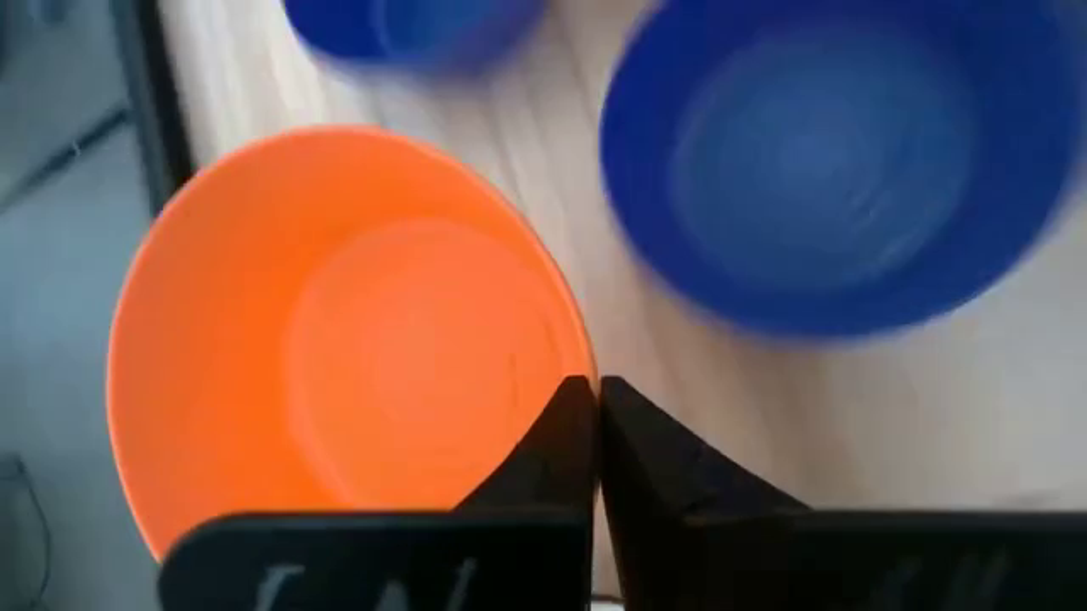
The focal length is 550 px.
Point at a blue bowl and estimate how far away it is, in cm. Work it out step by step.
Location: (357, 39)
Edges: (301, 36), (522, 36)
Apparent size = 522 - 301 = 221 px
Real size ≈ 9.4 cm
Depth = focal length · real size / apparent size = 550 · 9.4 / 221 = 23.4 cm
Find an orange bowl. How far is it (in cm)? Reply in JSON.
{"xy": [349, 340], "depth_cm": 14.9}
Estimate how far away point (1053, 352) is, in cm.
16.0
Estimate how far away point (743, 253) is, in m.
0.195
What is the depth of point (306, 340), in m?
0.151
